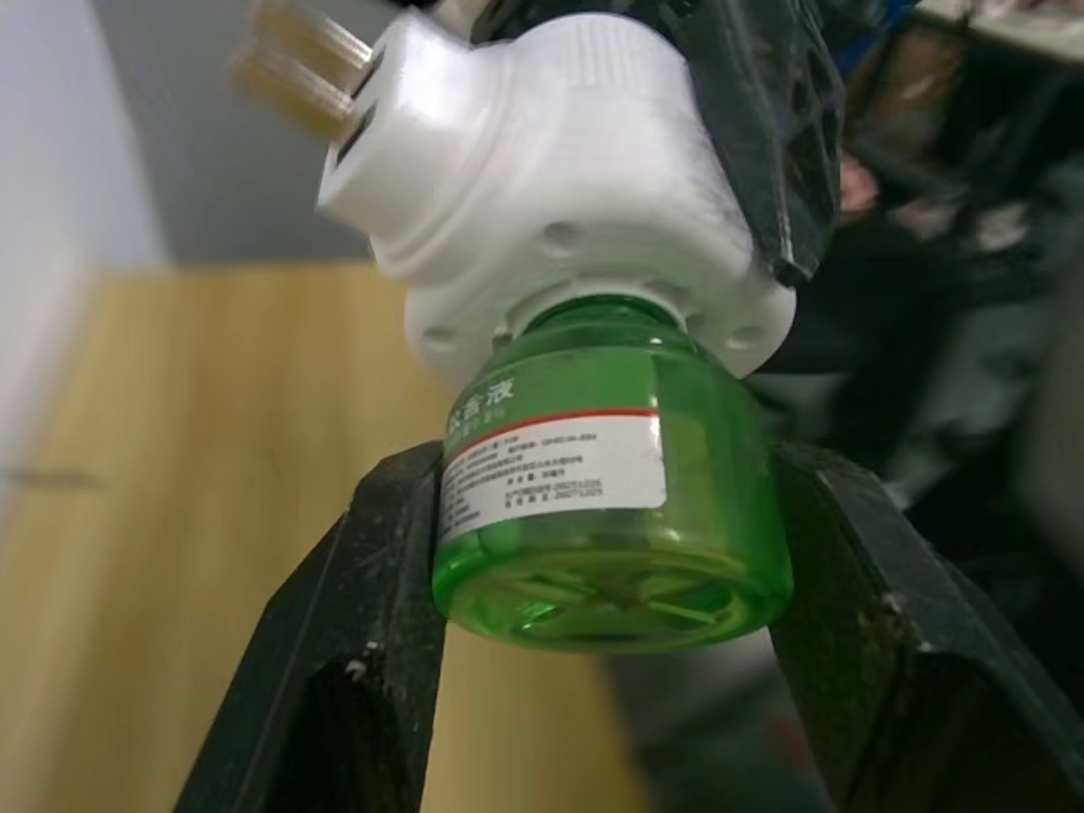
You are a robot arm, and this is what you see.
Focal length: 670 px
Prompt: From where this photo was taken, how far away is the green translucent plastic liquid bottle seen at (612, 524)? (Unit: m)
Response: 0.063 meters

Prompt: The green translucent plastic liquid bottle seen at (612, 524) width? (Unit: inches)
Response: 1.4 inches

